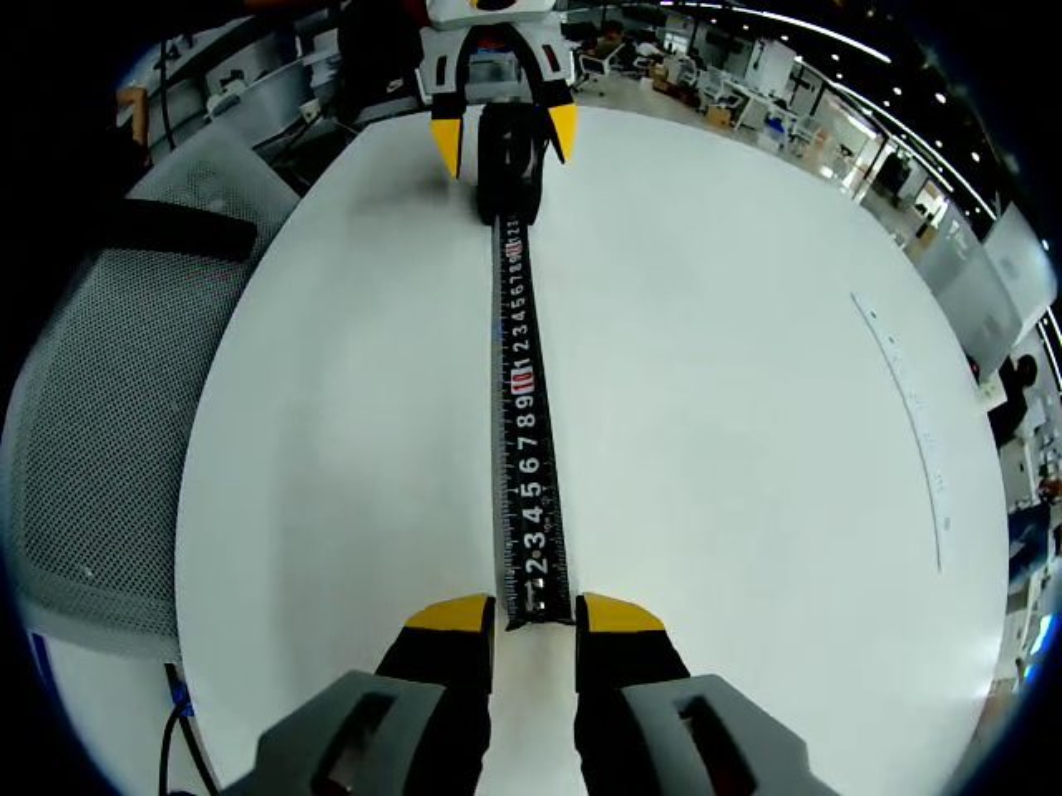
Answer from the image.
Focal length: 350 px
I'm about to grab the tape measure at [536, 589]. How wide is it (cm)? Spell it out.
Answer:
Two centimetres.
